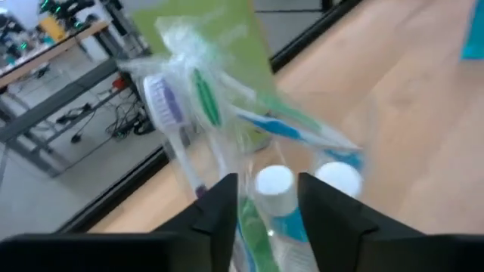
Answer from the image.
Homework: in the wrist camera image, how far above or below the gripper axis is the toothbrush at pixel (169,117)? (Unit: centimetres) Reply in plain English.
Relative to where the jaws point in the wrist view, the toothbrush at pixel (169,117) is 2.2 cm up.
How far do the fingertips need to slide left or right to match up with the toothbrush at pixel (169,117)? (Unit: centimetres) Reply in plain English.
The TCP must translate sideways to align with the toothbrush at pixel (169,117), by 4.9 cm left.
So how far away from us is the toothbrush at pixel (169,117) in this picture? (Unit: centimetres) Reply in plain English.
The toothbrush at pixel (169,117) lies at roughly 12.6 cm from the camera.
